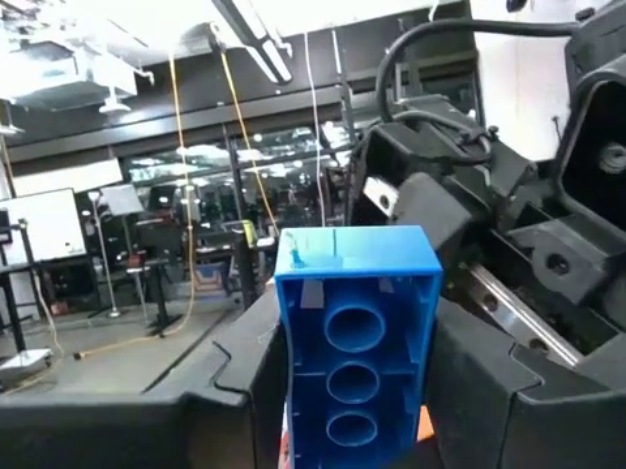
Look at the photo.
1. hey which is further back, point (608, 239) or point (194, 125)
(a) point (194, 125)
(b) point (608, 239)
a
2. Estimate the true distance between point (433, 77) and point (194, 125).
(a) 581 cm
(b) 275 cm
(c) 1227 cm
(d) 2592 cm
b
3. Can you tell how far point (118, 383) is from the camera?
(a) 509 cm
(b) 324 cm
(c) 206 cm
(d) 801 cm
b
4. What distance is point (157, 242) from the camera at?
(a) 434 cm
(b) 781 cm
a
